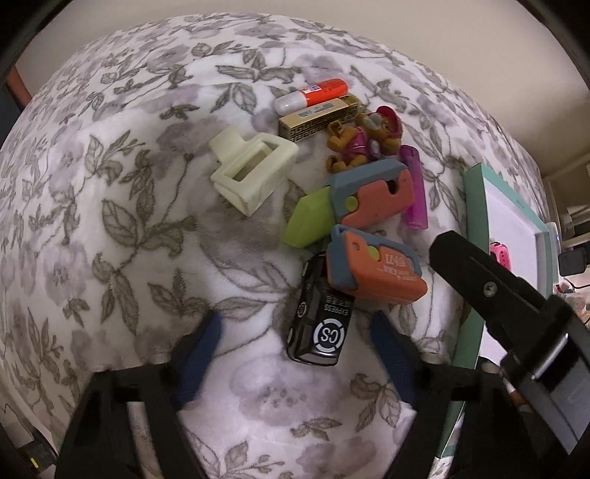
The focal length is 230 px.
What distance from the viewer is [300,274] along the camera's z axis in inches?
5.77

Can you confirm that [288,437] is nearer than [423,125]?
Yes

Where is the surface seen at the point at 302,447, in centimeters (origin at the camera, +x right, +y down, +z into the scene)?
(0.6, 14.3, 12.1)

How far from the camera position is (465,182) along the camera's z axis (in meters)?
0.185

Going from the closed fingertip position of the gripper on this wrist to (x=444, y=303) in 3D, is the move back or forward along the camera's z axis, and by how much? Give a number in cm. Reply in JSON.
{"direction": "forward", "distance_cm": 2.8}

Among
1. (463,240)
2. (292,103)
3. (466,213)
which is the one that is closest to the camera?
(463,240)

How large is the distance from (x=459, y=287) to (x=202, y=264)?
0.140 m

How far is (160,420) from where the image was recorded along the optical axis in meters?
0.042

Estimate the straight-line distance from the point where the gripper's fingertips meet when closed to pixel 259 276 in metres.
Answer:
0.032

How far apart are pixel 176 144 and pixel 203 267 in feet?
0.345

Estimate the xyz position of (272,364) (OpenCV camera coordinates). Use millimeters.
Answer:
(-14, 71, 133)

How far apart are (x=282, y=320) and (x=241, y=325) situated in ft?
0.086

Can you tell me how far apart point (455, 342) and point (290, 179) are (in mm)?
199

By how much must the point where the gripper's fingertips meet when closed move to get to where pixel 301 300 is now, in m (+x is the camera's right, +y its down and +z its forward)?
(0.005, -0.006, 0.005)

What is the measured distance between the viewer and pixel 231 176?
128mm

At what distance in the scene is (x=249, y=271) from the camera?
0.142m

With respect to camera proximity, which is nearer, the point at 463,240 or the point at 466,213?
the point at 463,240

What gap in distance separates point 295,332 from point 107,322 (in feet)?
0.452

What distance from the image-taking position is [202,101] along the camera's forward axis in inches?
6.36

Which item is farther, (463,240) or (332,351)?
(332,351)

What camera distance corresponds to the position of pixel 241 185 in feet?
0.399

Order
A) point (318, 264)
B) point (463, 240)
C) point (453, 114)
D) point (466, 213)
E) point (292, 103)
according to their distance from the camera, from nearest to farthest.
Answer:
1. point (463, 240)
2. point (318, 264)
3. point (292, 103)
4. point (466, 213)
5. point (453, 114)

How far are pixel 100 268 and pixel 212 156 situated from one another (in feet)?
0.403

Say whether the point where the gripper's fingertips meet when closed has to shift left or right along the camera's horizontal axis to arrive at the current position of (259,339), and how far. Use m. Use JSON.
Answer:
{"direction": "left", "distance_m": 0.022}

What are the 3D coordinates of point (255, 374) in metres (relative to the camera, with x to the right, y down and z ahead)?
(-0.025, 0.078, 0.130)

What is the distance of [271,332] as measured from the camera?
5.38 inches

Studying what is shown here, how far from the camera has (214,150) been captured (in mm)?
127
